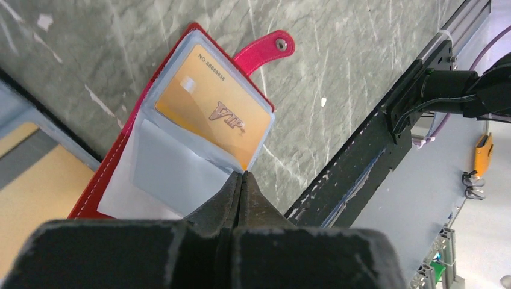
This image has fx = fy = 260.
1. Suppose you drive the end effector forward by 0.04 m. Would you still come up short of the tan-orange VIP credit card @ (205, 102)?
Yes.
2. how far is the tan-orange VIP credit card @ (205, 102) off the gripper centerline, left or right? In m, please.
That's 0.029 m left.
